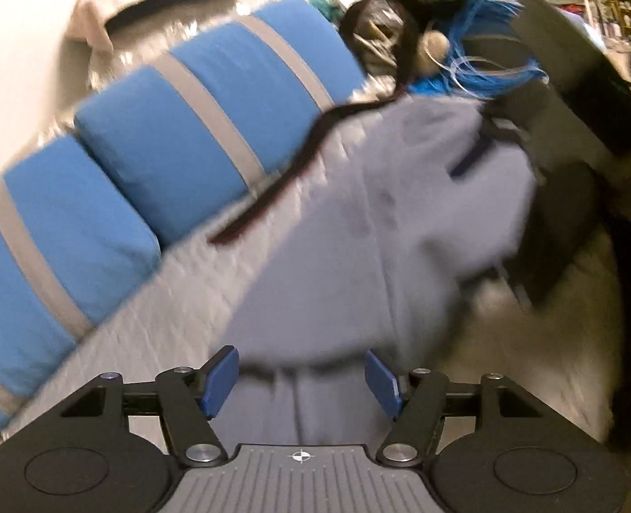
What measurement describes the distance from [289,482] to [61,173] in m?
0.587

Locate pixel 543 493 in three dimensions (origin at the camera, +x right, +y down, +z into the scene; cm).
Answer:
(4.3, 4.2, 3.9)

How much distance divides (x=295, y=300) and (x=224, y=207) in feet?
1.073

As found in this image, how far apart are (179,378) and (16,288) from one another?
0.490 meters

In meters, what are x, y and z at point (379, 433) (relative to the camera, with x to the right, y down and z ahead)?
(0.041, 0.109, 0.186)

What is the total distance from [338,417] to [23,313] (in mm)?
487

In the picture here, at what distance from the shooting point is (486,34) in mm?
560

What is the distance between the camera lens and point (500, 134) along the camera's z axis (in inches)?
8.04

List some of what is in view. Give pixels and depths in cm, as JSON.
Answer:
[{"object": "garment", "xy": [348, 254], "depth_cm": 32.3}]

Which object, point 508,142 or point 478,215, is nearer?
point 508,142

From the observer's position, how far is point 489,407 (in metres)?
0.073

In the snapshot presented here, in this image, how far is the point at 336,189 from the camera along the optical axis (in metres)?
0.408

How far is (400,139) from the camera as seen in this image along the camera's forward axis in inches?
18.34

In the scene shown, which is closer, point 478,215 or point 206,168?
point 478,215

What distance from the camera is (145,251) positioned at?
19.26 inches

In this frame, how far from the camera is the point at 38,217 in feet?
1.281

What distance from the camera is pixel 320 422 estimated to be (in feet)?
0.676
